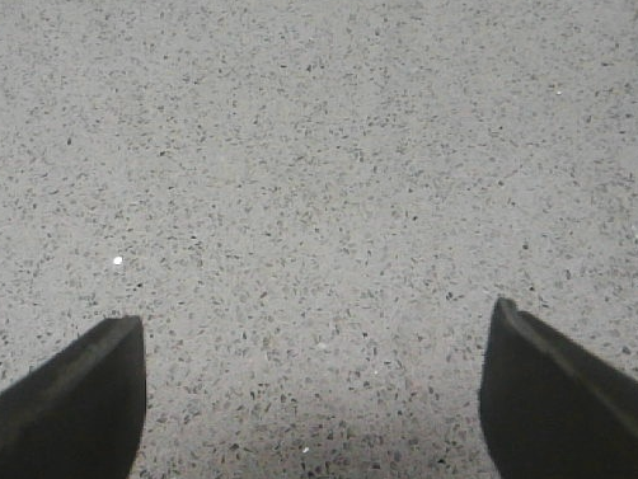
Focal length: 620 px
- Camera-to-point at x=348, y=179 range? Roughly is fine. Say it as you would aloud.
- twenty-nine centimetres
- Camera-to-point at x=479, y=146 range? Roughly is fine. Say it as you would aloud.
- thirty centimetres
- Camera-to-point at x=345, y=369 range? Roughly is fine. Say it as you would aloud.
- twenty-five centimetres
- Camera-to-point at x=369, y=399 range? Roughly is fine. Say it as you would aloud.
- twenty-four centimetres
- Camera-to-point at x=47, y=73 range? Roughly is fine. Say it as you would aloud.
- thirty-three centimetres
